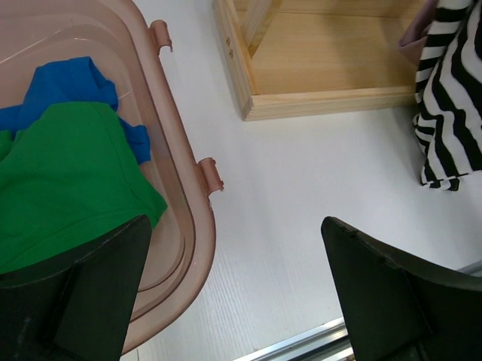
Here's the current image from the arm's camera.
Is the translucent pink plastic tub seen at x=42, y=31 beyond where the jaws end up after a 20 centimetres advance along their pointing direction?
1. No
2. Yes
2
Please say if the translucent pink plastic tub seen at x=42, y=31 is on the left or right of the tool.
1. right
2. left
2
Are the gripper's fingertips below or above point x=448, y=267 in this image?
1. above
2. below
1
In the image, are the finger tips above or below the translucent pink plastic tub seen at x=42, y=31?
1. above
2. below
2
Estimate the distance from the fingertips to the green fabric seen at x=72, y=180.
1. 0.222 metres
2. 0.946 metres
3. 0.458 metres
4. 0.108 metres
1
